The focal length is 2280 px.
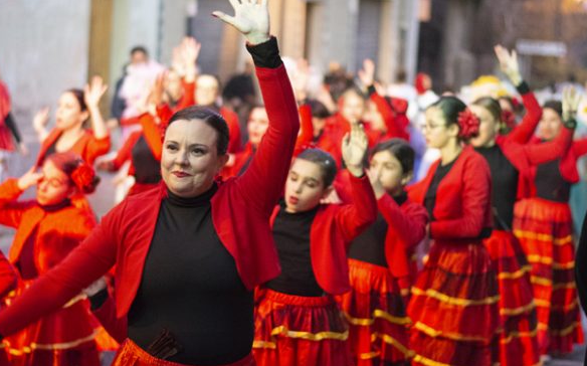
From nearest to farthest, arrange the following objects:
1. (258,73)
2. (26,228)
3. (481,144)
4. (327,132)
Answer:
1. (258,73)
2. (26,228)
3. (481,144)
4. (327,132)

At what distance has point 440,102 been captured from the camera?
47.3ft

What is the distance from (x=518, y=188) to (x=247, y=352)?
25.7 ft

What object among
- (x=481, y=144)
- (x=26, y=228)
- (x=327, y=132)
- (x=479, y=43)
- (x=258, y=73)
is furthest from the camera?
(x=479, y=43)

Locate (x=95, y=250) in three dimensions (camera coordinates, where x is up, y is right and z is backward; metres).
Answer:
(-0.26, -0.75, -8.67)

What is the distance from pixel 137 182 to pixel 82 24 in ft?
53.6

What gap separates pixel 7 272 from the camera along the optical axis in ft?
36.3

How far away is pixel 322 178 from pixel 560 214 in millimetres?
7276

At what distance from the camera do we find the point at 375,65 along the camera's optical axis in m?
55.4

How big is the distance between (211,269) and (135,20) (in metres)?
27.5

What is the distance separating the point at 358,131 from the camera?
37.1 feet

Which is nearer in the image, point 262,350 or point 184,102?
point 262,350

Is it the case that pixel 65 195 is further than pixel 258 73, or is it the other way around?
pixel 65 195

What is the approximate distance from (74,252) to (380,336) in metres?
5.01

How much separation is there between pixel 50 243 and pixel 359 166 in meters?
2.66

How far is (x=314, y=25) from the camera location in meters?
47.8

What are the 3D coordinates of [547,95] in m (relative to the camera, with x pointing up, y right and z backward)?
(1.22, 3.53, -31.77)

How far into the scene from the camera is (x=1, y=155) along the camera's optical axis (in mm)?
22487

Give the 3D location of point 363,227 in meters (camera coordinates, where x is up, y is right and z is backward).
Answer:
(-0.23, 0.35, -11.53)

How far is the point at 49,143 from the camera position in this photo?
16.5 m

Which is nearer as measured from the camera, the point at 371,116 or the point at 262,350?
the point at 262,350

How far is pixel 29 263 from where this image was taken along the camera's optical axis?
43.2 ft

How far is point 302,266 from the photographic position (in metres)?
11.7
